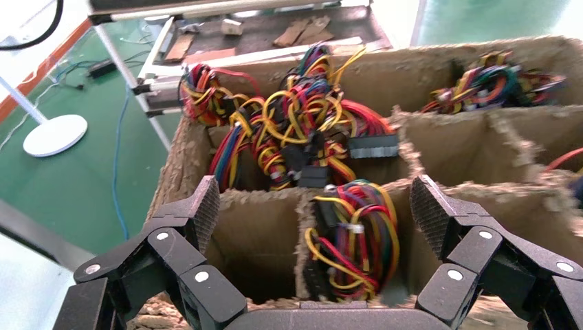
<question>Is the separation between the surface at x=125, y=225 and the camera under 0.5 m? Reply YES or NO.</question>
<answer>NO</answer>
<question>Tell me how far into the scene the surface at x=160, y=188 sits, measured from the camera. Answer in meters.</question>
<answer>0.22</answer>
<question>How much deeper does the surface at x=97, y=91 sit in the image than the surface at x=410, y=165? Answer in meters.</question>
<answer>1.78</answer>
